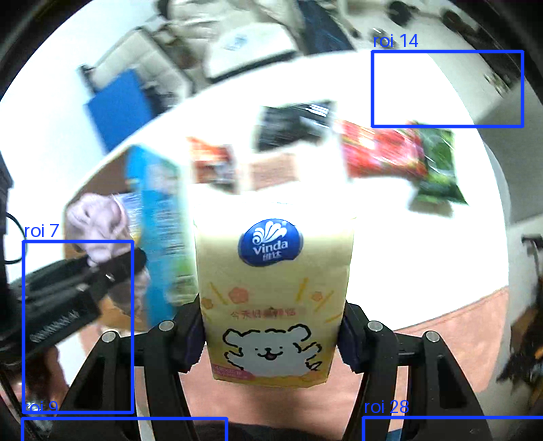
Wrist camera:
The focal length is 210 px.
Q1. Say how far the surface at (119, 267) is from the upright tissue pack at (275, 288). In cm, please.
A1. 12.3 centimeters.

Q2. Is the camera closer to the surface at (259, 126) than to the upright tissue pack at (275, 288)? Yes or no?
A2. No.

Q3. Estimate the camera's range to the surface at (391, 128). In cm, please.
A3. 25.6 centimeters.

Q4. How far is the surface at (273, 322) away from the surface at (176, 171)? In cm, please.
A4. 32.1 centimeters.

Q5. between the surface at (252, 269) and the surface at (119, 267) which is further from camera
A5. The surface at (119, 267).

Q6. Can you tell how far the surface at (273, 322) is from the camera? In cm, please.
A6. 8.1 centimeters.

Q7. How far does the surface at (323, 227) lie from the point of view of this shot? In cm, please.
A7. 7.6 centimeters.

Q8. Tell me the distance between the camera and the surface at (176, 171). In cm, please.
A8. 32.0 centimeters.

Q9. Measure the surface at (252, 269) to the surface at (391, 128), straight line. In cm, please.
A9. 31.3 centimeters.

